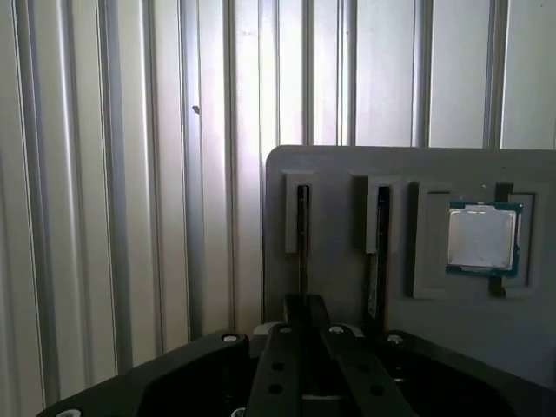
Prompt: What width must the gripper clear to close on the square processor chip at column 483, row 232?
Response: 3.3 centimetres

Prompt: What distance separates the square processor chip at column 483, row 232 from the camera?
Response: 16.8 centimetres

